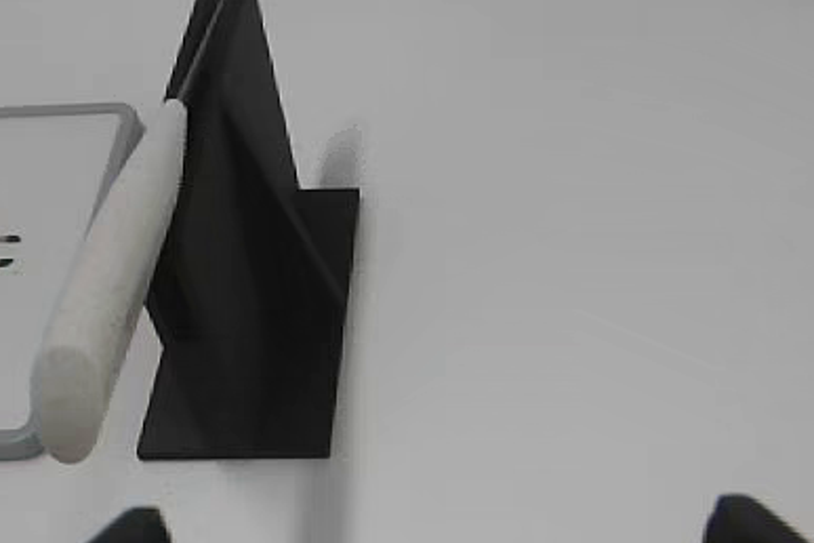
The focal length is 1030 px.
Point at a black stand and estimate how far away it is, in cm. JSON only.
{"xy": [247, 304], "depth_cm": 40.0}
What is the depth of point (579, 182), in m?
0.502
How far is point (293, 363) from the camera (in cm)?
43.8
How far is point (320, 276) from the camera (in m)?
0.440
